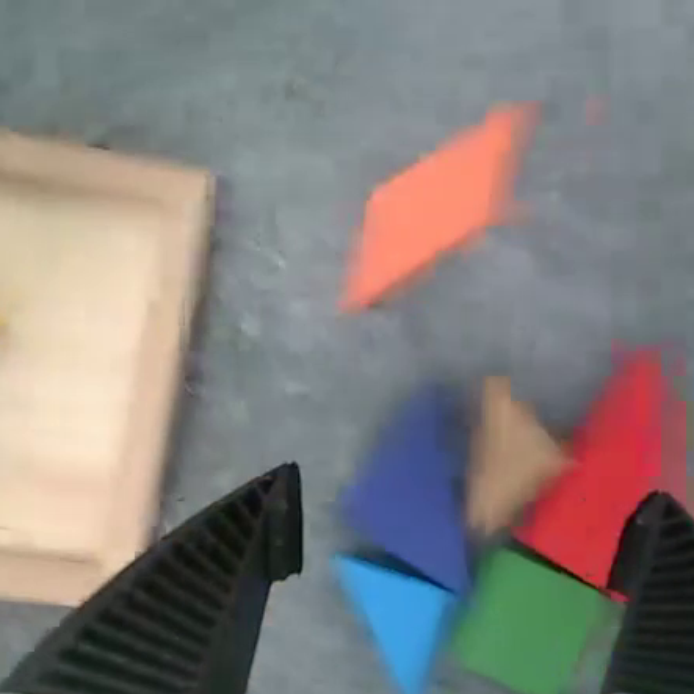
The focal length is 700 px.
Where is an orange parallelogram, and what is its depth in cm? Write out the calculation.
Pixel: (437, 206)
Edges: (411, 166), (463, 243)
Size in the image = sqrt((463 - 411)**2 + (243 - 166)**2) = 93 px
Physical size ~ 2.6 cm
Depth = focal length * physical size / size in the image = 700 * 2.6 / 93 = 19.6 cm
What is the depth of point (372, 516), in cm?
19.4
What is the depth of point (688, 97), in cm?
20.9
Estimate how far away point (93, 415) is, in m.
0.190
